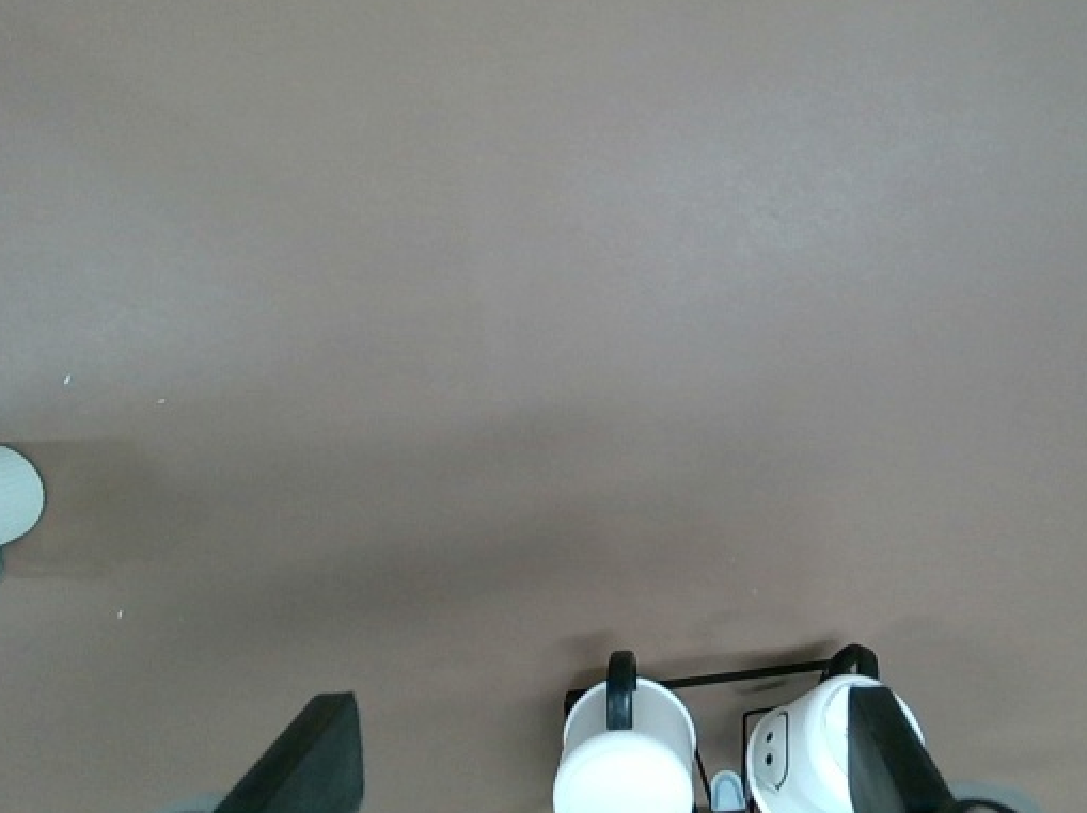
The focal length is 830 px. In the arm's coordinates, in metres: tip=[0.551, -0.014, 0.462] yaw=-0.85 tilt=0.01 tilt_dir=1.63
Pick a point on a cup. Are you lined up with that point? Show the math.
Cup: pixel (624, 777)
Spot straight below the gripper: (644, 413)
Offset right in the picture ≈ -0.013 m
Offset up in the picture ≈ -0.213 m
Picture right, in the arm's axes = (cos(yaw), sin(yaw)) = (cos(-0.85), sin(-0.85)) = (0.660, -0.751)
Picture up, in the arm's axes = (-sin(yaw), cos(yaw)) = (0.751, 0.660)
Move = offset right × picture right + offset up × picture up = -0.013 × (0.660, -0.751) + (-0.213) × (0.751, 0.660) = (-0.169, -0.131) m
Goal = tip + move = (0.551, -0.014) + (-0.169, -0.131) = (0.382, -0.145) m
Distance to move = √((-0.169)² + (-0.131)²) = 0.214 m
Lined up (within 0.02 m)? 0.214 ≥ 0.02, so no
